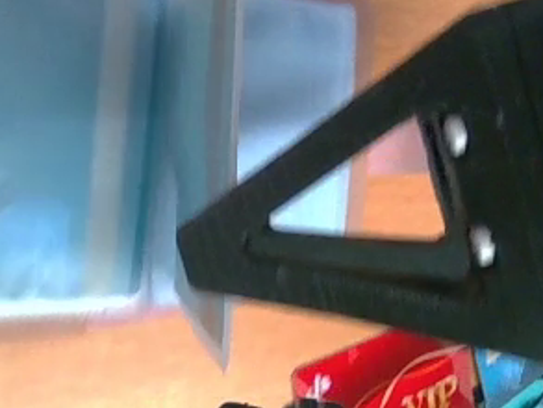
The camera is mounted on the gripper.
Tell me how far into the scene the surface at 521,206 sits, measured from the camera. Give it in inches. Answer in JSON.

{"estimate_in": 5.0}

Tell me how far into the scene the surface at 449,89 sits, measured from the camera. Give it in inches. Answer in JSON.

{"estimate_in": 5.1}

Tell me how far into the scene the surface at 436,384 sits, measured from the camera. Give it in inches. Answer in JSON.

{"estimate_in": 11.6}

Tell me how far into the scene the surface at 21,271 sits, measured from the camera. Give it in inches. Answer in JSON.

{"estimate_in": 7.6}

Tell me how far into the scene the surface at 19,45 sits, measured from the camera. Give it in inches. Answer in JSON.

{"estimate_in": 7.4}

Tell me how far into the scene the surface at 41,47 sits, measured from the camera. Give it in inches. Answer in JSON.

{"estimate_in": 7.5}

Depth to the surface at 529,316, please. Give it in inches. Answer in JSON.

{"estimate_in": 5.2}

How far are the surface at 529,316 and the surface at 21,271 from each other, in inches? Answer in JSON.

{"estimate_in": 5.1}

